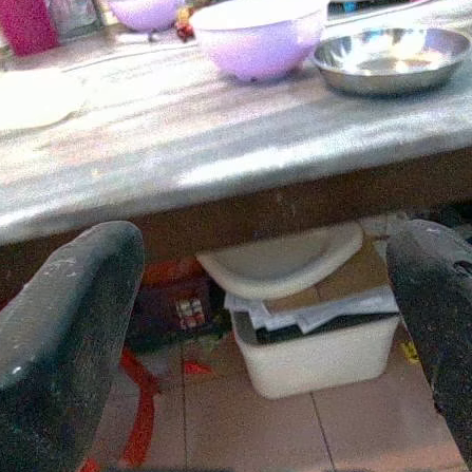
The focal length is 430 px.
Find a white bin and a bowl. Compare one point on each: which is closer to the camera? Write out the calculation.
White bin: pixel (348, 354), depth ≈ 86.1 cm
Bowl: pixel (260, 36), depth ≈ 38.4 cm
Comparison: 38.4 < 86.1
Answer: bowl
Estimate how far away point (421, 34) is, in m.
0.395
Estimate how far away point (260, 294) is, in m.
0.764
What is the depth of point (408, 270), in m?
0.092
